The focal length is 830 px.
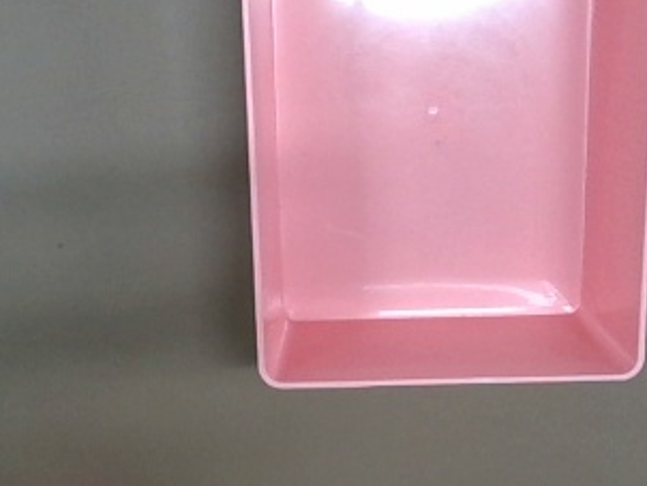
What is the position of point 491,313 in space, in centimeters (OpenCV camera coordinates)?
(12.4, 5.2, 61.5)

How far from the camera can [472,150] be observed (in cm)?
58.7

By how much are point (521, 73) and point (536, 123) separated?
0.04 metres

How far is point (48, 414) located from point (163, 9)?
31.8 centimetres

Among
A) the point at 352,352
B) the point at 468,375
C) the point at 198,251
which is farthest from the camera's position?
the point at 198,251

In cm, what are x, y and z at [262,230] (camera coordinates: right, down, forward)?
(-3.8, -0.8, 51.6)

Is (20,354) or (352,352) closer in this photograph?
(352,352)

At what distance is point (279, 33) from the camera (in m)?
0.57

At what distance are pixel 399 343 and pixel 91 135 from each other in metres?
0.26

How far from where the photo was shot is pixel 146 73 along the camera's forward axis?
0.57 meters

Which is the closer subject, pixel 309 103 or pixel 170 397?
pixel 309 103

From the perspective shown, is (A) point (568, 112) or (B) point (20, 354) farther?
(B) point (20, 354)

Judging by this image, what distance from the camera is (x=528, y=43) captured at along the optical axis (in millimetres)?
568

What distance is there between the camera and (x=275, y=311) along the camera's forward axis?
57.0 cm

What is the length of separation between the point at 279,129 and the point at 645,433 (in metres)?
0.36

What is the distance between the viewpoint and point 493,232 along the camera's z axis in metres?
0.60

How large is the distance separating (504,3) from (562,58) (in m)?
0.06

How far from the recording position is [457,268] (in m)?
0.61

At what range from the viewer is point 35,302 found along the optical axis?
61.5cm

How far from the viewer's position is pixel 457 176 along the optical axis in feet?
1.94

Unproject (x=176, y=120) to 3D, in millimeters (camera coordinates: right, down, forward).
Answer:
(-104, -86, 582)

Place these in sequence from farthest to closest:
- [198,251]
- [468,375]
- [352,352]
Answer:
1. [198,251]
2. [352,352]
3. [468,375]

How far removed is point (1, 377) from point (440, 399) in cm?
33.4
